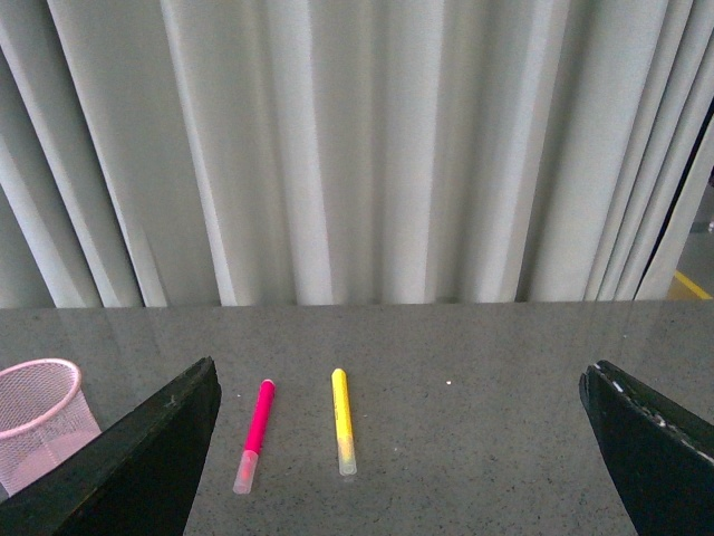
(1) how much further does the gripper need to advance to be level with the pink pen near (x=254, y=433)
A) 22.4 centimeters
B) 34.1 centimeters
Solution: A
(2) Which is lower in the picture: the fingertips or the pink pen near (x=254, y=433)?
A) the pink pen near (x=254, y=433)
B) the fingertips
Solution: A
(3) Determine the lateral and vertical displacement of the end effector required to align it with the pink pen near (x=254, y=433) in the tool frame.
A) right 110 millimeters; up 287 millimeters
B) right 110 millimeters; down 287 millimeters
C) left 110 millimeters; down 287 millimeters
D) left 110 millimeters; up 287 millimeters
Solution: C
